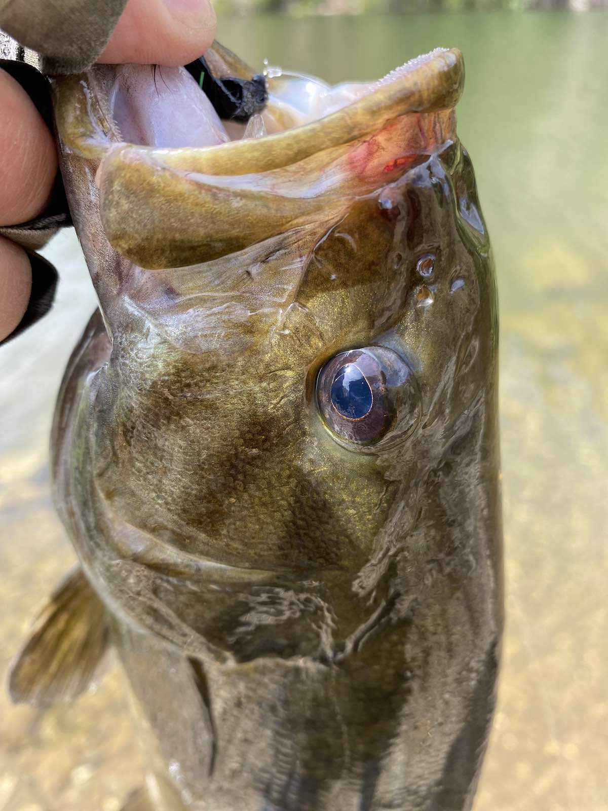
The camera is separated from the spot at (371, 563) by 173 mm.
The black lure at pixel (230, 93) sits 170 mm from the camera.
The spot at (204, 282) appears at a camera distance of 151 mm.
Between the black lure at pixel (230, 93) and the spot at (159, 135), the distance is 21 mm.
